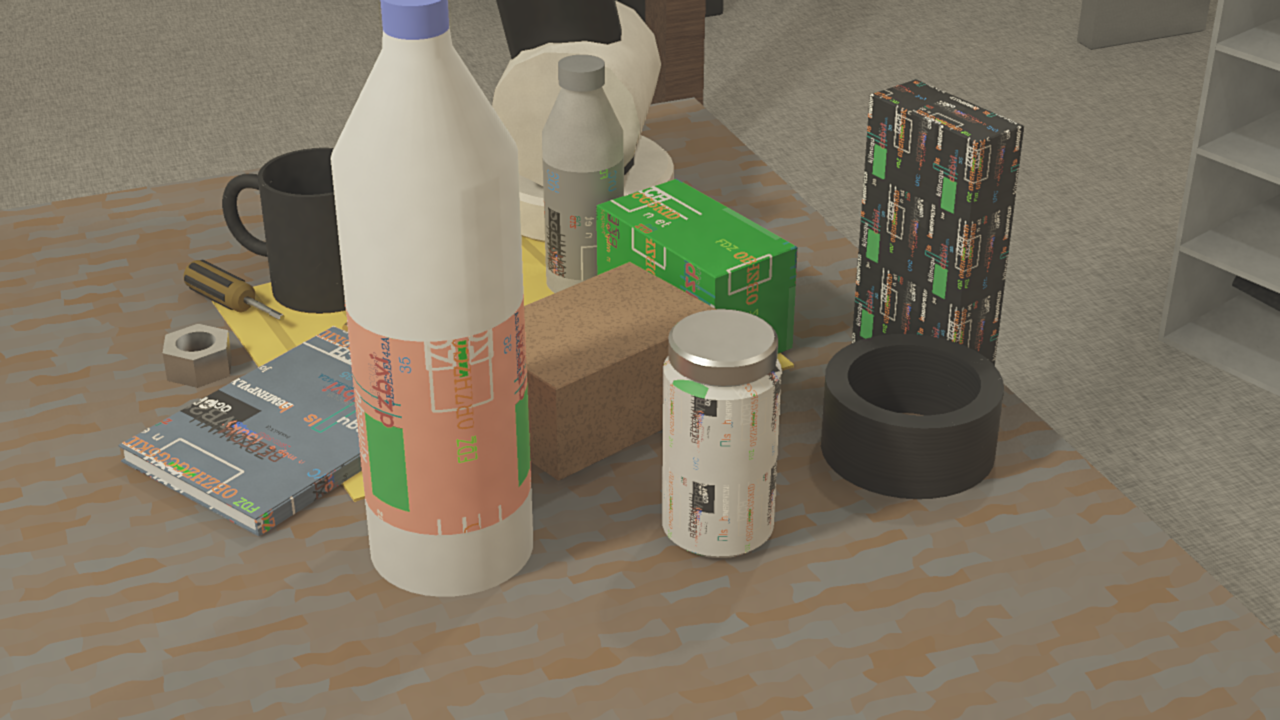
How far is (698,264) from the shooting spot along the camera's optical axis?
42.30 inches

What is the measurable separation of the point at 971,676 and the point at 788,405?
10.03 inches

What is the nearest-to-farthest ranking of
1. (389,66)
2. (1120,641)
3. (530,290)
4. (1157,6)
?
(389,66), (1120,641), (530,290), (1157,6)

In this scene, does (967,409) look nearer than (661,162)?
Yes

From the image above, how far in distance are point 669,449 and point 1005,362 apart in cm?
141.3

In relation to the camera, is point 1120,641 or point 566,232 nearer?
point 1120,641

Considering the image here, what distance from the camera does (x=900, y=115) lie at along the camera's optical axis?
3.392 feet

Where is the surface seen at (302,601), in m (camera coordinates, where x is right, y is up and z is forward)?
(-0.175, -0.125, 0.922)

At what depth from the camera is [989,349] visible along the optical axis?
1.084 m

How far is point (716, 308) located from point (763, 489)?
173 mm

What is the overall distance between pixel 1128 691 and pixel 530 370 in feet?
1.183

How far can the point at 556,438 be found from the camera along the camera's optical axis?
39.14 inches

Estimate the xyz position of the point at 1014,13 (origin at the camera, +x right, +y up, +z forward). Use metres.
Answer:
(0.702, 0.650, 3.330)

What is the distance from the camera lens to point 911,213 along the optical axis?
1054mm

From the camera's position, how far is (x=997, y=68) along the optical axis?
122.09 inches

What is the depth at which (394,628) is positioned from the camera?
2.964ft

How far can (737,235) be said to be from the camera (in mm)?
1107

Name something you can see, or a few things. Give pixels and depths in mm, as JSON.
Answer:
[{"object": "book", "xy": [262, 437], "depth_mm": 1027}]
